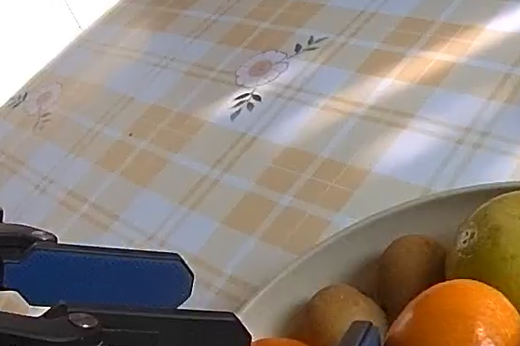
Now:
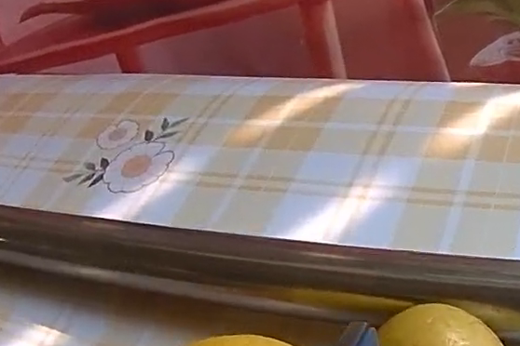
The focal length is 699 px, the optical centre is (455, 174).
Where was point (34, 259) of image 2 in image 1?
out of view
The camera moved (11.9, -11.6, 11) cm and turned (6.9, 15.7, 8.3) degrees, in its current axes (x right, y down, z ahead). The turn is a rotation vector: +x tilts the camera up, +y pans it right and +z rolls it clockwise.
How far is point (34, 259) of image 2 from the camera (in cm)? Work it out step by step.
Same point in image 1: out of view, so can't triangulate
Depth by eye ≈ 26.6 cm
